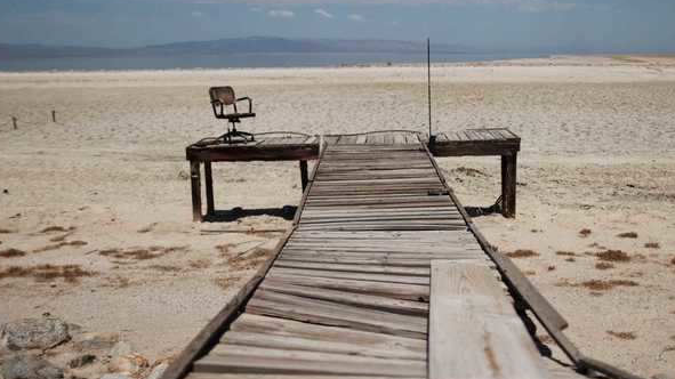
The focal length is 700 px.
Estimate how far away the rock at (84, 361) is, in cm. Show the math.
Edges: (68, 365), (96, 355)
Physical span ~ 25.4 cm
Span in pixels = sqrt((96 - 68)**2 + (365 - 355)**2) = 30 px
Depth = focal length * physical span / span in pixels = 700 * 25.4 / 30 = 592.7 cm
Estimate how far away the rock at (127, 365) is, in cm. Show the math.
Edges: (109, 364), (149, 364)
Physical span ~ 33.1 cm
Span in pixels = 149 - 109 = 40 px
Depth = focal length * physical span / span in pixels = 700 * 33.1 / 40 = 579.2 cm
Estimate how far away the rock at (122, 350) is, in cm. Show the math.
Edges: (109, 351), (133, 351)
Physical span ~ 21.0 cm
Span in pixels = 133 - 109 = 24 px
Depth = focal length * physical span / span in pixels = 700 * 21.0 / 24 = 612.5 cm
